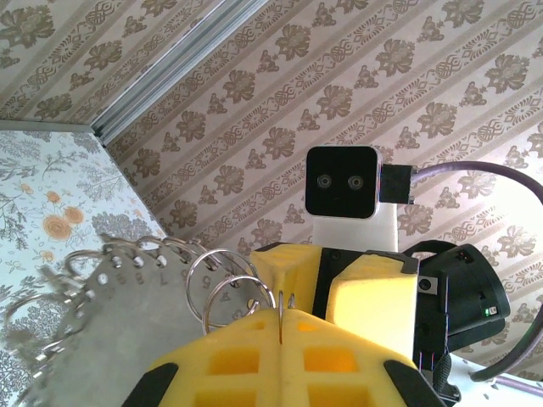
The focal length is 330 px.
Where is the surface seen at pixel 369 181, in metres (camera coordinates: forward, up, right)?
(0.185, 0.013, 0.053)

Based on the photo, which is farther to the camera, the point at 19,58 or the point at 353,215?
the point at 19,58

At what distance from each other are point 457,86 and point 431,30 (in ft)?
0.362

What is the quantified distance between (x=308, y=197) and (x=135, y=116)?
0.646 m

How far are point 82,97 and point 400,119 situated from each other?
1.963ft

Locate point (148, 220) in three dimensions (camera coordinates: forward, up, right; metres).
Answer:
(0.660, -0.032, -0.251)

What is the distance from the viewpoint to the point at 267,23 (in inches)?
25.20

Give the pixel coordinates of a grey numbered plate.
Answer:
[103, 322]

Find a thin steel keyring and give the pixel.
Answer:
(280, 308)

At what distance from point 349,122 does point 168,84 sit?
0.386m

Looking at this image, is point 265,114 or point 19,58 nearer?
point 19,58

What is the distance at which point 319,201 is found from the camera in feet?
0.643

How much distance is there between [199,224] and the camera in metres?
0.746

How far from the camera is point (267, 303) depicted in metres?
0.112

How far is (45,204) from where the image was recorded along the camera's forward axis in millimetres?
477

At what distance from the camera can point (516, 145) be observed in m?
0.601

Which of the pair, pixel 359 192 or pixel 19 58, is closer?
pixel 359 192

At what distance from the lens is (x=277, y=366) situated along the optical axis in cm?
6.3

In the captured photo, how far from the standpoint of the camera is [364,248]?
7.54 inches
